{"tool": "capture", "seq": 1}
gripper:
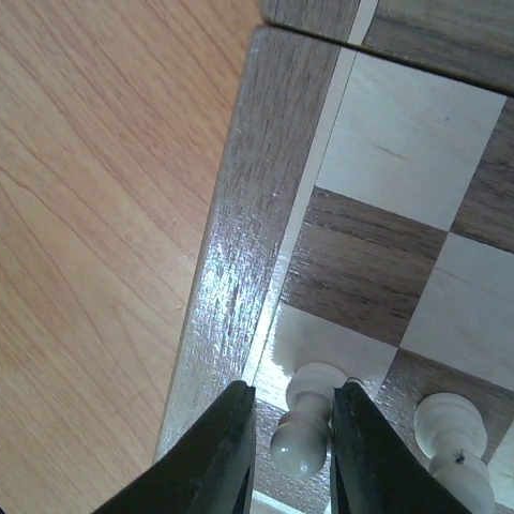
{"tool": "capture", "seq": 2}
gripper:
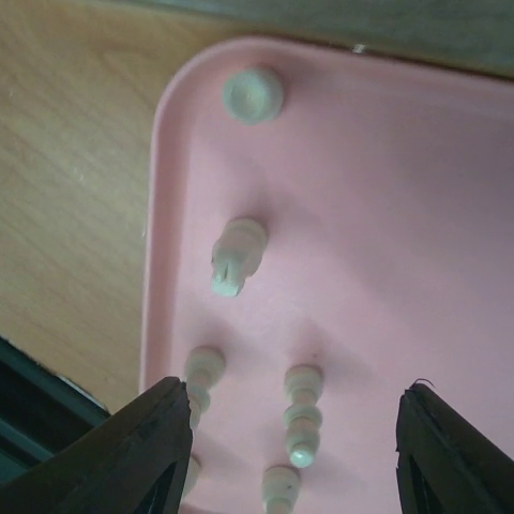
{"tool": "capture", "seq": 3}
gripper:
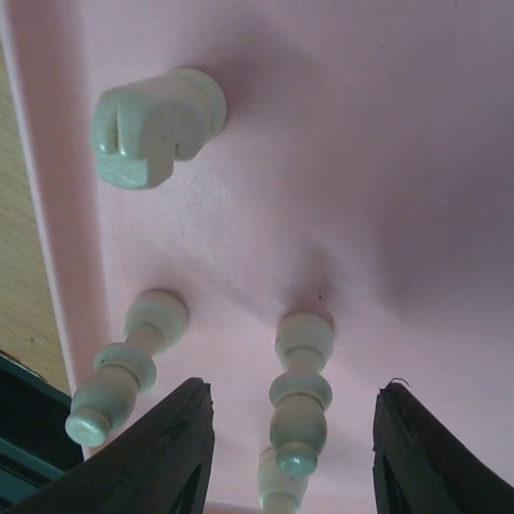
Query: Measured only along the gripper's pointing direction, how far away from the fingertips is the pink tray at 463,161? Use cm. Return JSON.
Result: {"result_cm": 2.3}
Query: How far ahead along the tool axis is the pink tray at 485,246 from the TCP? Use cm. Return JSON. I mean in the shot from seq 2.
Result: {"result_cm": 7.0}
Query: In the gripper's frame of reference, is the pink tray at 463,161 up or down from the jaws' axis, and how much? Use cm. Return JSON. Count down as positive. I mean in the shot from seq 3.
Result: {"down_cm": -5.0}
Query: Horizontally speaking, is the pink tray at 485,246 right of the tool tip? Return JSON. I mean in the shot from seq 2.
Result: {"result": true}
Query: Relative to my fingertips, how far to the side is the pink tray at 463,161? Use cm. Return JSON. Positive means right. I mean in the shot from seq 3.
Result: {"right_cm": 3.7}
